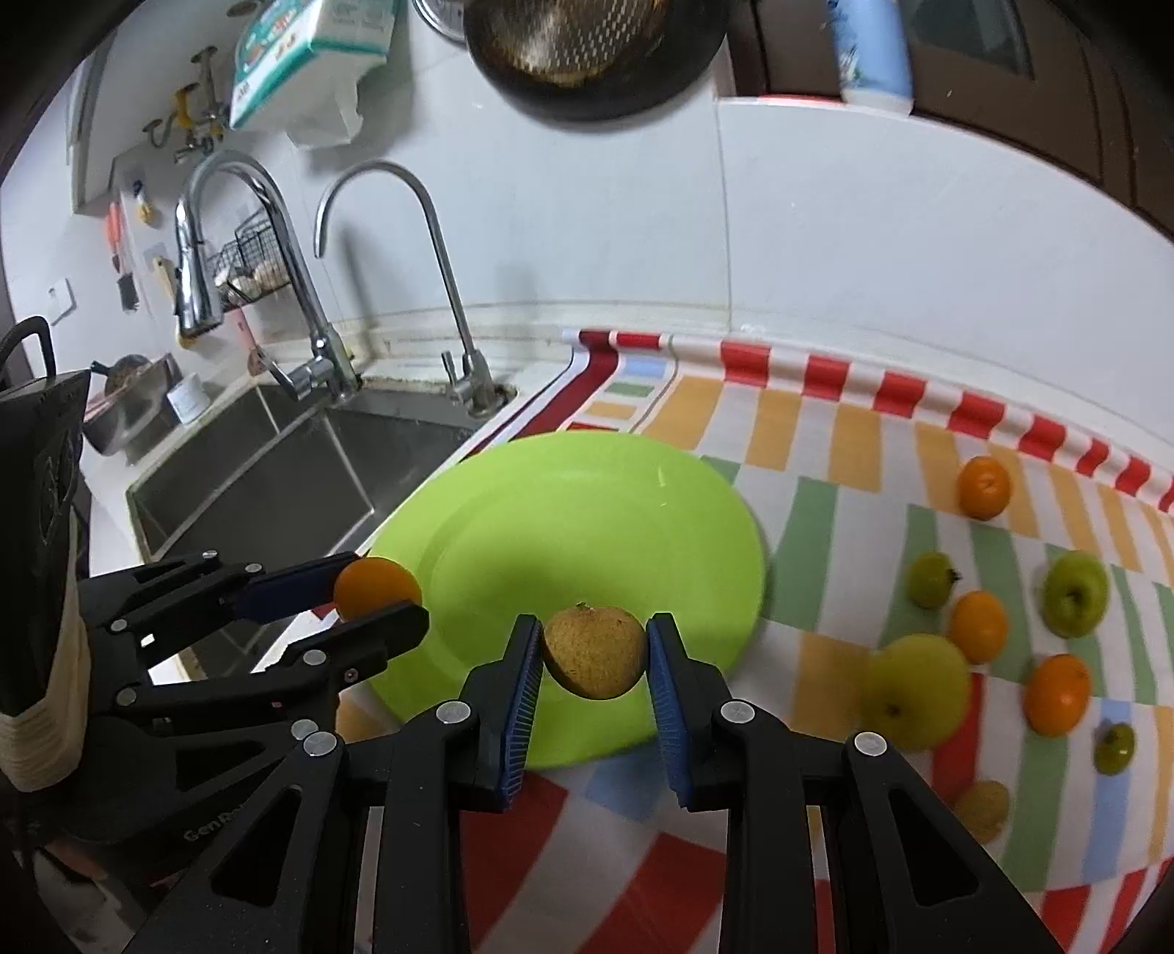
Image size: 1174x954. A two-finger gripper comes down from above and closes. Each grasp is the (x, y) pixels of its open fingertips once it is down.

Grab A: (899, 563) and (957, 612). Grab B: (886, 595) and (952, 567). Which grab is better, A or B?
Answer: B

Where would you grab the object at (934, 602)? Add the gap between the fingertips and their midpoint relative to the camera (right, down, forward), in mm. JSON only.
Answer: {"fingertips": [[884, 611], [968, 574]], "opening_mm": 67, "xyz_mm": [177, 46, 186]}

